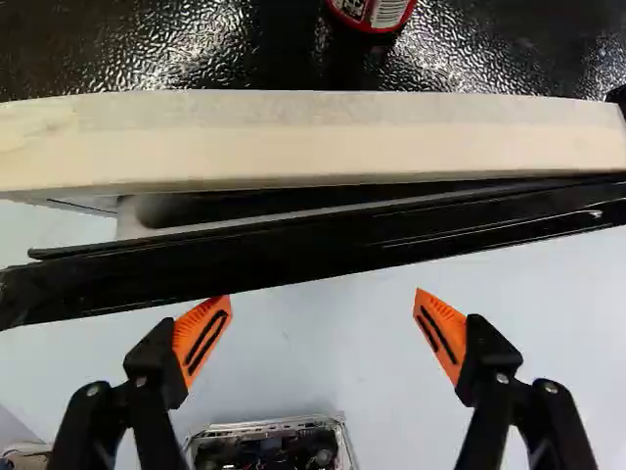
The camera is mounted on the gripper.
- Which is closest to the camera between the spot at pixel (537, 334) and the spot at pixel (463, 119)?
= spot at pixel (463, 119)
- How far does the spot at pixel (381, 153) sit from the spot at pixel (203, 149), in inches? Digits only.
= 3.9
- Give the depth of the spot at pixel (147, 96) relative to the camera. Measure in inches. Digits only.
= 4.9
